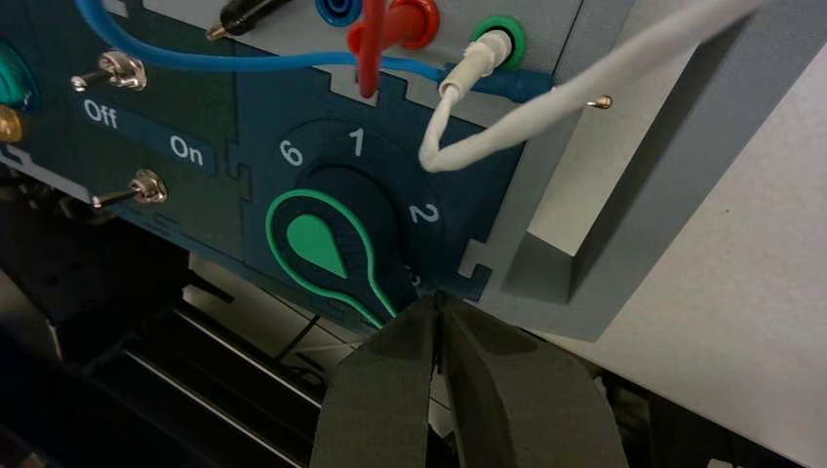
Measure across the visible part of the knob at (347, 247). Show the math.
Physical span: about 4.3 cm
Edge pixels: (298, 284), (394, 213)
Span in the image = sqrt((394 - 298)^2 + (284 - 213)^2) = 119 px
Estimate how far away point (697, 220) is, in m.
0.191
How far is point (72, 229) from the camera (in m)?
0.365
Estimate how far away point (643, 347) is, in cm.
23.5
